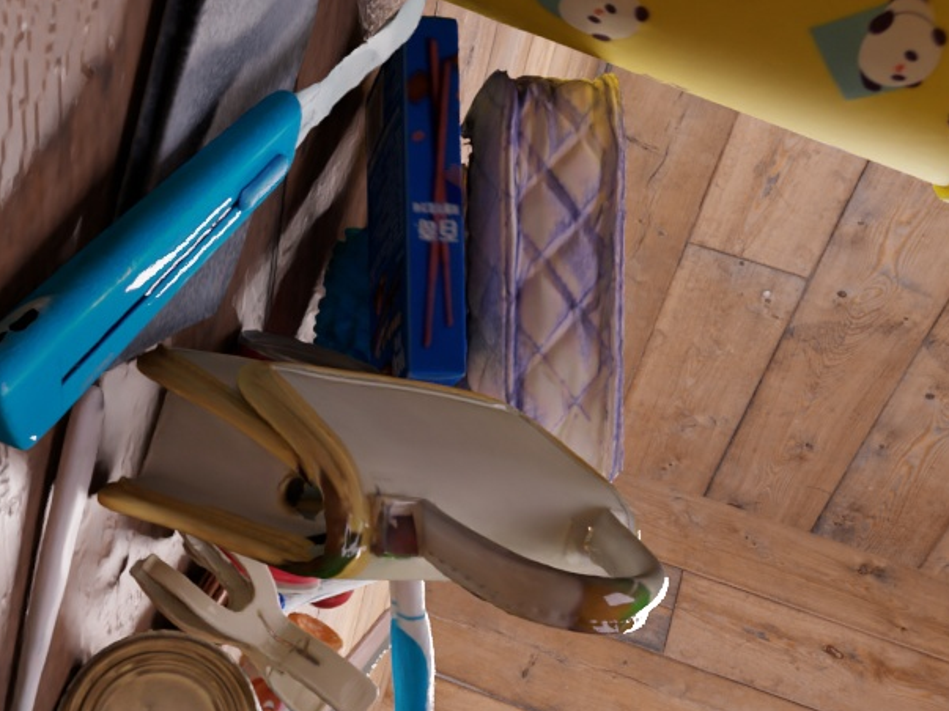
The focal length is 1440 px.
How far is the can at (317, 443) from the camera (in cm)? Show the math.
Edge pixels: (152, 467), (421, 467)
True span ≈ 11.0 cm
Apparent span = 421 − 152 = 269 px
Distance from the camera = focal length × true span / apparent span = 1440 × 11.0 / 269 = 58.9 cm
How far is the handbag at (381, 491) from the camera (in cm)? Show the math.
Edge pixels: (98, 491), (657, 606)
True span ≈ 18.3 cm
Apparent span = √((657 − 98)² + (606 − 491)²) = 571 px
Distance from the camera = focal length × true span / apparent span = 1440 × 18.3 / 571 = 46.2 cm
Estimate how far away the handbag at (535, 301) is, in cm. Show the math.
Edge pixels: (610, 74), (610, 480)
True span ≈ 18.3 cm
Apparent span = 480 − 74 = 406 px
Distance from the camera = focal length × true span / apparent span = 1440 × 18.3 / 406 = 64.9 cm
